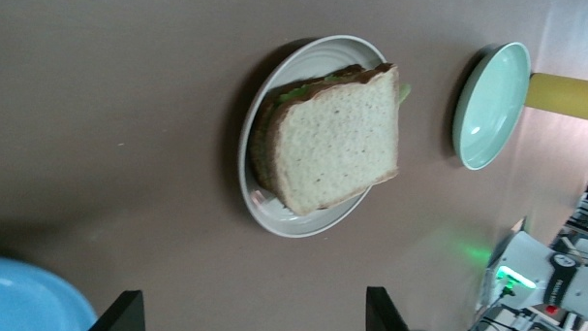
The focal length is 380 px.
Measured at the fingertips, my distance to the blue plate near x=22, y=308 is 7.3 inches.
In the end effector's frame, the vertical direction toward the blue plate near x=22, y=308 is down.
